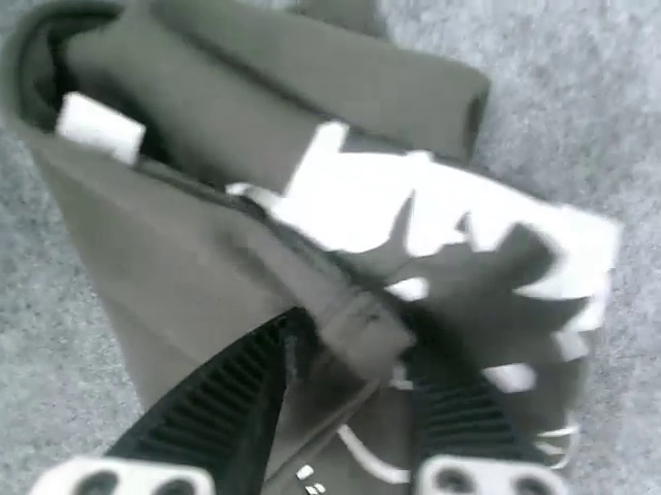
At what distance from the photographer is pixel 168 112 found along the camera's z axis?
0.389 ft

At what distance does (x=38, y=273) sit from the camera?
140 mm

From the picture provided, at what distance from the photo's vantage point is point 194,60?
115 millimetres

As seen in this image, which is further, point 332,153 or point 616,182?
point 616,182

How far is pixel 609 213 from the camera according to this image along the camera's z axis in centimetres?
15.2

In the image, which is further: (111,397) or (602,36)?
(111,397)

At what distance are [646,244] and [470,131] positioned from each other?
0.08m

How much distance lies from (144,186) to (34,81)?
0.03 meters

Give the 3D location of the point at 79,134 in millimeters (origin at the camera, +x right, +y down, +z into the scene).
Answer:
(-60, -26, 108)

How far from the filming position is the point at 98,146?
10.9cm

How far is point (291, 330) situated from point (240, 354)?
0.02m

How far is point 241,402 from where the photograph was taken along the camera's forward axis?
9.5cm

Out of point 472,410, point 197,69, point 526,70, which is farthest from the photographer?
point 526,70

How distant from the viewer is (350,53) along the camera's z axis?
0.412 feet

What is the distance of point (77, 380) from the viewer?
152 millimetres

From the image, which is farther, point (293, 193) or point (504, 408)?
point (293, 193)

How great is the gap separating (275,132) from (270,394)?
64 millimetres

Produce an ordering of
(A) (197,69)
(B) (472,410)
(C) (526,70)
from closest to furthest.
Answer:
(B) (472,410), (A) (197,69), (C) (526,70)

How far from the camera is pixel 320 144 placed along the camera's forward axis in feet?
0.40

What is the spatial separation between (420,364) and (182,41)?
0.320 ft

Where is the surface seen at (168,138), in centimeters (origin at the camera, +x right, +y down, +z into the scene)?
(-4.5, -2.9, 12.2)

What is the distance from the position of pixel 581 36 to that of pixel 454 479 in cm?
12.5

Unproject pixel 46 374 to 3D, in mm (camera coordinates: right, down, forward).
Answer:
(-94, 41, 150)
